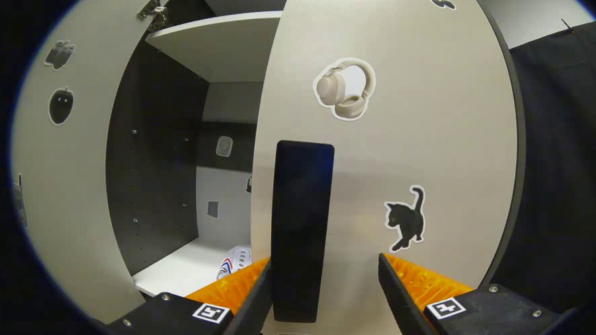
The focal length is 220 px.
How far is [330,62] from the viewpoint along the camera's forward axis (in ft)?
0.44

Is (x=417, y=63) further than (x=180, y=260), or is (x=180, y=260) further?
(x=180, y=260)

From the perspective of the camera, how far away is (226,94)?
0.45 metres

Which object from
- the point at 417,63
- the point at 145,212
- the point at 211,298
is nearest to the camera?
the point at 211,298

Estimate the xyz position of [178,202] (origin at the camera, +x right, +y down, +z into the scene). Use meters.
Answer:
(-0.259, 0.085, 0.406)

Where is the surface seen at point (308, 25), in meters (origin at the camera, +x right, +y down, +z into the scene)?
(0.004, -0.127, 0.135)

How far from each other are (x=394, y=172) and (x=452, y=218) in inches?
2.75

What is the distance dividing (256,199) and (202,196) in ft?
1.30

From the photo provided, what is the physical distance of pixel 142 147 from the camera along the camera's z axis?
0.29 metres

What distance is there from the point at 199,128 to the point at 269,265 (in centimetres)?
42.3

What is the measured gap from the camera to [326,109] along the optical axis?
136 mm

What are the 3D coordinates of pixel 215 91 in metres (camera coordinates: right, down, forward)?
(-0.199, -0.198, 0.447)

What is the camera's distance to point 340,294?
0.467ft

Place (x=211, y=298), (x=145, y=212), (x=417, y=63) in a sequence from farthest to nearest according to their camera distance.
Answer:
(x=145, y=212)
(x=417, y=63)
(x=211, y=298)

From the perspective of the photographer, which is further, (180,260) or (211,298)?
(180,260)

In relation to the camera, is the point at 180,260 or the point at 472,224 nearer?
the point at 472,224

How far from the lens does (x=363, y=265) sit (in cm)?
13.9

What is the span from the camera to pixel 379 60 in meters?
0.13

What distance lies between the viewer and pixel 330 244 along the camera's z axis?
5.48 inches

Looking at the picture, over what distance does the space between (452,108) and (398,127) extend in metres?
0.06

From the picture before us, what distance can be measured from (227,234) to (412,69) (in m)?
0.52

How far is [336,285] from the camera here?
14.2 cm

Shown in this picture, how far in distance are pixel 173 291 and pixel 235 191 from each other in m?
0.29
